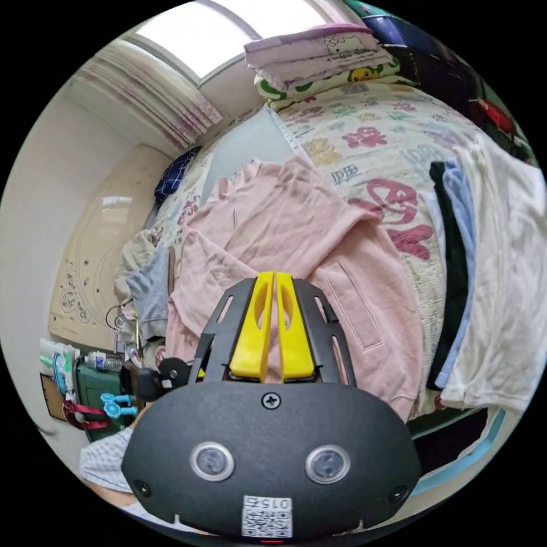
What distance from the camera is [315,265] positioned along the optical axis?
33.1 centimetres

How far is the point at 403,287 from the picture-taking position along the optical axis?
0.25 m

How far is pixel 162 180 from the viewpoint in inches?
52.02

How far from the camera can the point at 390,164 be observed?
1.075ft

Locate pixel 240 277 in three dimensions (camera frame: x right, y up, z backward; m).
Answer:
(-0.087, 0.004, -0.409)

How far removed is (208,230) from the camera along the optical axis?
0.61 m

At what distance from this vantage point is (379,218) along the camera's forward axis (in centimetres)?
30.5

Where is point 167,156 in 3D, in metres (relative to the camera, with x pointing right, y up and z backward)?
(-1.469, 1.672, -1.553)

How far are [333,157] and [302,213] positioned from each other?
268mm

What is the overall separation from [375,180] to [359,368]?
45.7 centimetres

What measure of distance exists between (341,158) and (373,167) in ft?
0.39

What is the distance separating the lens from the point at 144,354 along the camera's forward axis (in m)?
0.66

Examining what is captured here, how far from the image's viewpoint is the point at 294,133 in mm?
583

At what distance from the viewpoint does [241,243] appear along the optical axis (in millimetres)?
472

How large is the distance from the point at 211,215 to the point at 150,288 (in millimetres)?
461

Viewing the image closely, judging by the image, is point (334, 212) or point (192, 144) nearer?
point (334, 212)

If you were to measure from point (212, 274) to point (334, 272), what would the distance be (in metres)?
0.35

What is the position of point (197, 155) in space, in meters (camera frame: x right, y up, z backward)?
(-0.856, 1.371, -1.380)

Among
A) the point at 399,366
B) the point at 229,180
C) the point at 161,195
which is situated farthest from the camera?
the point at 161,195

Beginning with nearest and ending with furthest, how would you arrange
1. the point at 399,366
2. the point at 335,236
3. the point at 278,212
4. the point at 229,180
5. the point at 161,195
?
the point at 399,366 < the point at 335,236 < the point at 278,212 < the point at 229,180 < the point at 161,195

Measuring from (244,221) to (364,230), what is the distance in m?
0.35

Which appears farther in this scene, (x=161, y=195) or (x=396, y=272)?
(x=161, y=195)

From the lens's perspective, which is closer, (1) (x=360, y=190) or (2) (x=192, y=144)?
(1) (x=360, y=190)
